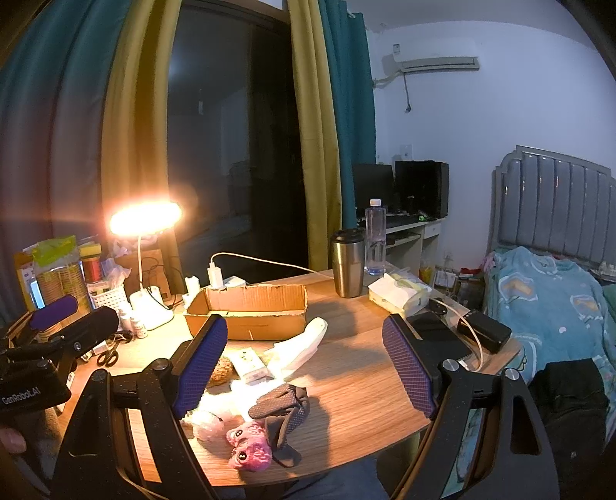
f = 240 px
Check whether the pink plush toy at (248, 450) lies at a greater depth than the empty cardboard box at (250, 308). No.
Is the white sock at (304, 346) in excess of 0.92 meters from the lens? No.
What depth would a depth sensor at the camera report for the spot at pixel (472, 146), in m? 1.521 meters.
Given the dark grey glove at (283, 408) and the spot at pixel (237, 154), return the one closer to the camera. The dark grey glove at (283, 408).
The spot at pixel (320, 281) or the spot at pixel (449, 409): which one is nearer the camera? The spot at pixel (449, 409).
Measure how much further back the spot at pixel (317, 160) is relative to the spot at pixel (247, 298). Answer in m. 0.525 meters.
